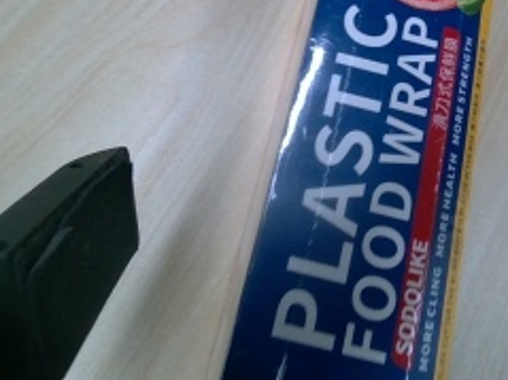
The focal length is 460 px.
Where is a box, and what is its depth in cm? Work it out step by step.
Pixel: (373, 202)
Edge pixels: (288, 128), (471, 150)
Apparent size = √((471 − 288)² + (150 − 128)²) = 184 px
Actual size ≈ 4.6 cm
Distance from the camera = focal length × actual size / apparent size = 460 × 4.6 / 184 = 11.5 cm
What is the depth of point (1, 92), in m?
0.148
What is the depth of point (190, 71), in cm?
16.2
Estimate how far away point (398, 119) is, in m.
0.113
